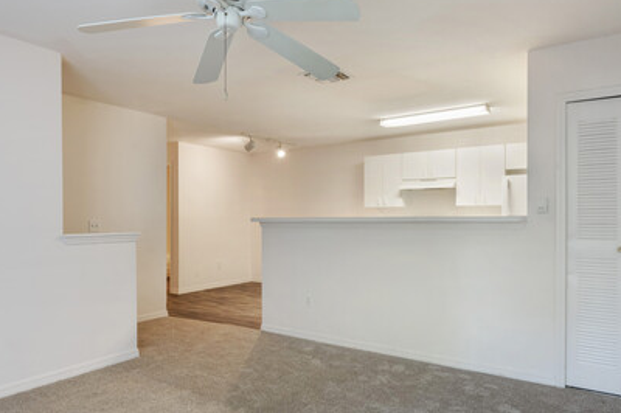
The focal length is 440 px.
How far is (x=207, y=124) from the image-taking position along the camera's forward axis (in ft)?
18.7

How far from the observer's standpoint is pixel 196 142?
6942 mm

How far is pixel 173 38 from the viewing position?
297cm

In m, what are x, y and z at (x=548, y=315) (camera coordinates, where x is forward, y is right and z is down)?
(3.08, 1.69, 0.78)

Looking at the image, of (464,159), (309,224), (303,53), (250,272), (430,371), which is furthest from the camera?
(250,272)

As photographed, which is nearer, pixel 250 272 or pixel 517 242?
pixel 517 242

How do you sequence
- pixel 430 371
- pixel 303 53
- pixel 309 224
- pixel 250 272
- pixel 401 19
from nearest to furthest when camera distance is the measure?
pixel 303 53 → pixel 401 19 → pixel 430 371 → pixel 309 224 → pixel 250 272

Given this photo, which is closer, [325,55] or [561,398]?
[561,398]

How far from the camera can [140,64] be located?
350 centimetres

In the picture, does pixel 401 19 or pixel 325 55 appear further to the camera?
pixel 325 55

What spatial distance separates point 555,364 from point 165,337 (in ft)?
11.1

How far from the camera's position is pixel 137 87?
4120 millimetres

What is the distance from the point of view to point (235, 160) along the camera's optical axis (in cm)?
778

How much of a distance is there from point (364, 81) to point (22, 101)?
262 centimetres

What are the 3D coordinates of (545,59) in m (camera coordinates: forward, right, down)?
(3.21, 1.66, -1.02)

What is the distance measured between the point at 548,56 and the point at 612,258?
1459mm

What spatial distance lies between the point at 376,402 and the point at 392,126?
3.66 m

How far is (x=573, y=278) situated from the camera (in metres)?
3.02

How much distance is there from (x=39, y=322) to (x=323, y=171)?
16.1 feet

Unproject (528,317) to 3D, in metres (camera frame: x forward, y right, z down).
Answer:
(3.15, 1.58, 0.81)

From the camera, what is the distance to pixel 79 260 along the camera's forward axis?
3.35 metres

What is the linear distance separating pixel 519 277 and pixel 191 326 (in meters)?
3.29

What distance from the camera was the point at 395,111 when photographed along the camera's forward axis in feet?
16.5
